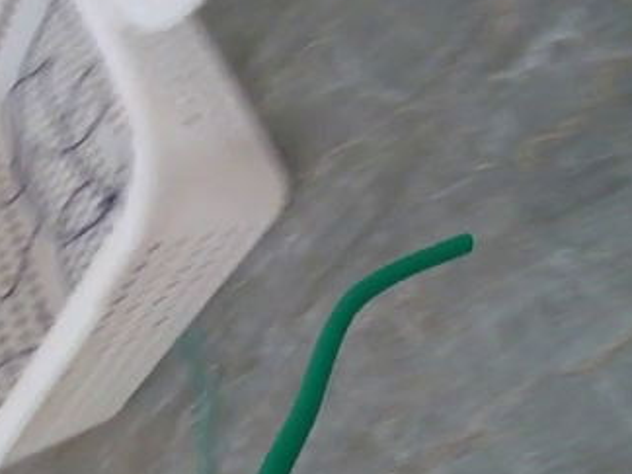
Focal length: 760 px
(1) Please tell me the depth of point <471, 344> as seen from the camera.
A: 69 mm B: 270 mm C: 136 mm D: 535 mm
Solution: B
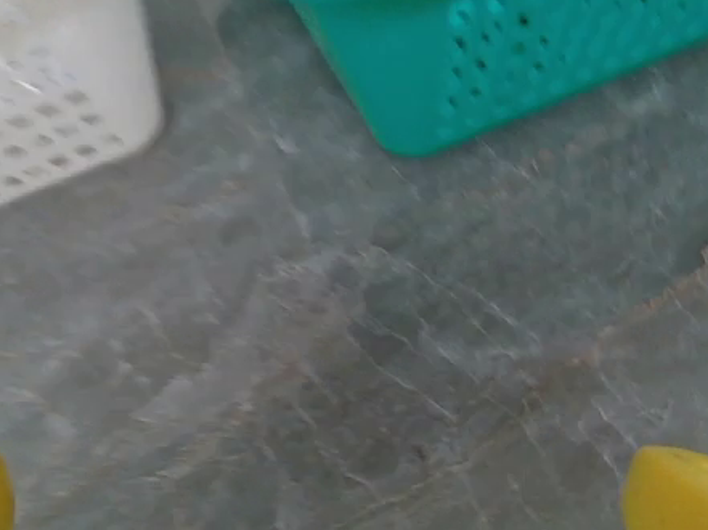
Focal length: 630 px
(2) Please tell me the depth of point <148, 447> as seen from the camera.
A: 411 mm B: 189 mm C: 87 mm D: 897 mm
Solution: B
